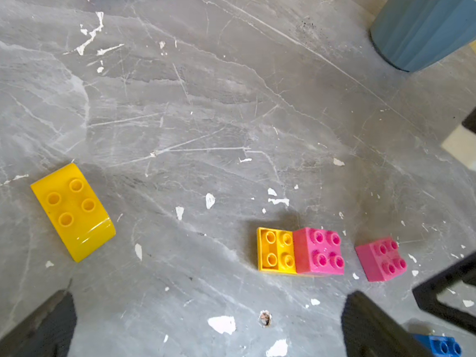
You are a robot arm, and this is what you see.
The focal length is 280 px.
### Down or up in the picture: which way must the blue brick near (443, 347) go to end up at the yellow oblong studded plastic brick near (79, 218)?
up

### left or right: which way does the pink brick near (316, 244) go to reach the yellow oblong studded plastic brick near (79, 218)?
left

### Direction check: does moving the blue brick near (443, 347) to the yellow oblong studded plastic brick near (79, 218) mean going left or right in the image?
left

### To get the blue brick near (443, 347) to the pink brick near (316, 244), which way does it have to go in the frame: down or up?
up

